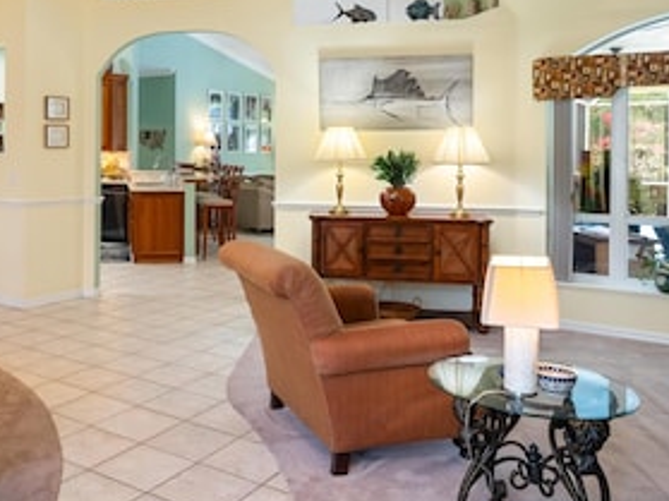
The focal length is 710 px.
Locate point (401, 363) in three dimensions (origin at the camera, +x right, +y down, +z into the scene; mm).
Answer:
(260, 466, 3241)

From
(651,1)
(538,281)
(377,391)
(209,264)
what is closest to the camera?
(538,281)

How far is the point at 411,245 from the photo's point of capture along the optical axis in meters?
5.70

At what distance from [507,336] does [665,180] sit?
3.41 m

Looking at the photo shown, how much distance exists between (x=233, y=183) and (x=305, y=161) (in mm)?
4900

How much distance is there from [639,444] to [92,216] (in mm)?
4566

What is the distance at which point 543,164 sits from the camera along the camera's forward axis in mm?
5802

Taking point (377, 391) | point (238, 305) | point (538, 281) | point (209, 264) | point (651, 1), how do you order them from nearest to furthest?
1. point (538, 281)
2. point (377, 391)
3. point (651, 1)
4. point (238, 305)
5. point (209, 264)

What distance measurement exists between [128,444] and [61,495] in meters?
0.53

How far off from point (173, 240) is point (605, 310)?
16.2 feet

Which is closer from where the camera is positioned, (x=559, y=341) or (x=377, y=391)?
(x=377, y=391)

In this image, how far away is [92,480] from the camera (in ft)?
9.93

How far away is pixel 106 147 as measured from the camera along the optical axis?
1004cm

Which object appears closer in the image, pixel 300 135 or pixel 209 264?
pixel 300 135

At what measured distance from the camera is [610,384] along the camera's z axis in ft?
9.97

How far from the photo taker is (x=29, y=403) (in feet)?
12.4

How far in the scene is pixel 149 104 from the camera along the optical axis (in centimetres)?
1139

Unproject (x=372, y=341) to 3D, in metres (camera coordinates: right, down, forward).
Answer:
(0.14, 0.37, 3.17)

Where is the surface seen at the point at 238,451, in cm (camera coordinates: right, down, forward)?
(-47, 92, 343)

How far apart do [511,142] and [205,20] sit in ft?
9.03

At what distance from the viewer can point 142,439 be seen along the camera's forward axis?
11.4 ft

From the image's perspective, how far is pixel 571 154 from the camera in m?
5.78

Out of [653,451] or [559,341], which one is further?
[559,341]
